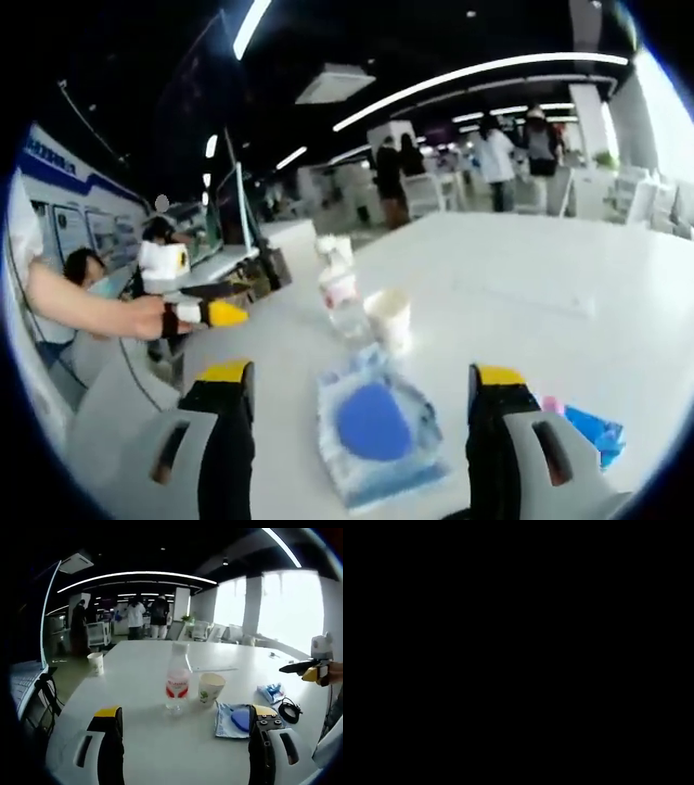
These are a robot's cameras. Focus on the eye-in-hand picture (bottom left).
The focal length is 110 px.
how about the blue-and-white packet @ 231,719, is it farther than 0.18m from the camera Yes.
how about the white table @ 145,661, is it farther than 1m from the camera No.
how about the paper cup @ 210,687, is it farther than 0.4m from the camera No.
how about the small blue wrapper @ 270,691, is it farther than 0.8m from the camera No.
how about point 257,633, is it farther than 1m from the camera Yes.
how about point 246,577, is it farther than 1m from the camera Yes.
